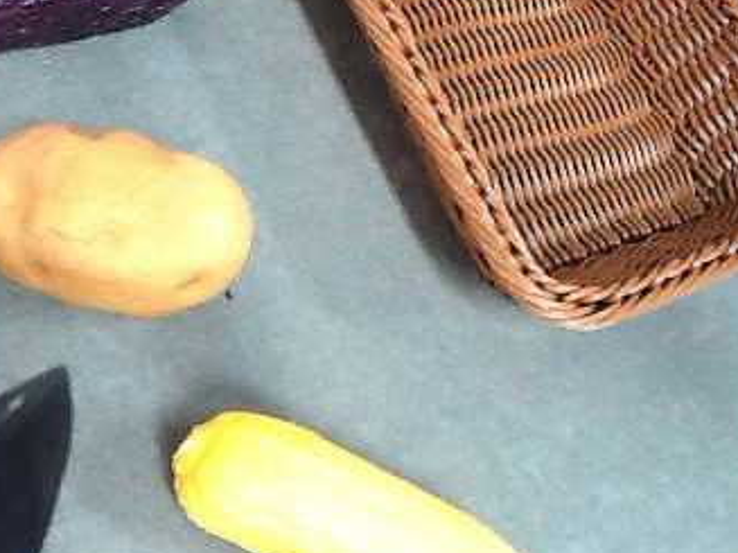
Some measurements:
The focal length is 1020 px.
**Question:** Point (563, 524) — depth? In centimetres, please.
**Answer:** approximately 41 cm

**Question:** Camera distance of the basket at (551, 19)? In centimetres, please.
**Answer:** approximately 51 cm

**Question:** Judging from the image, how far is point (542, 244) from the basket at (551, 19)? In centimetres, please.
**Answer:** approximately 13 cm

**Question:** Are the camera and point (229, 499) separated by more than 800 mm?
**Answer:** nope

